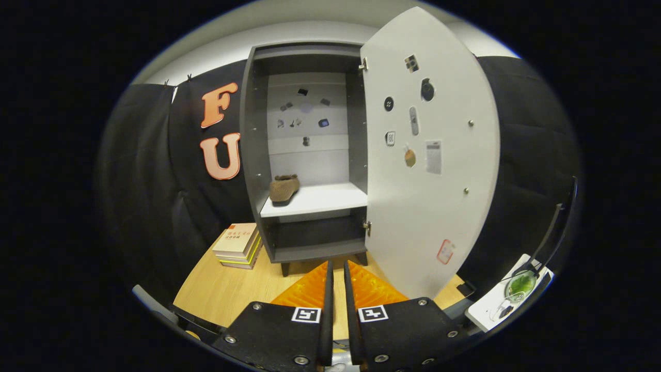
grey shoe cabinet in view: True.
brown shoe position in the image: <283, 188>
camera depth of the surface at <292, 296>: 8.7 cm.
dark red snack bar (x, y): Not in this picture.
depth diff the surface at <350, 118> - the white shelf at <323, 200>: 9.8 cm.
